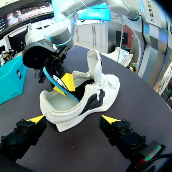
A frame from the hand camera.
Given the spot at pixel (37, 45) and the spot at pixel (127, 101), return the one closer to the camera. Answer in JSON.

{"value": "spot at pixel (37, 45)"}

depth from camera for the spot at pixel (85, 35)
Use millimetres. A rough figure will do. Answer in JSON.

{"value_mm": 3602}

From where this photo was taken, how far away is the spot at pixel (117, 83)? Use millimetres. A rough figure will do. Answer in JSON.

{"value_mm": 257}

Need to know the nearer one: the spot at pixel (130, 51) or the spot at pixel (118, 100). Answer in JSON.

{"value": "spot at pixel (118, 100)"}

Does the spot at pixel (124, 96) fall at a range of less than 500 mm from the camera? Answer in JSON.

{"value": true}

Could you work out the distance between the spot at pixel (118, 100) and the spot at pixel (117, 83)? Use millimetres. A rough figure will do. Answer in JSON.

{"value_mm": 68}

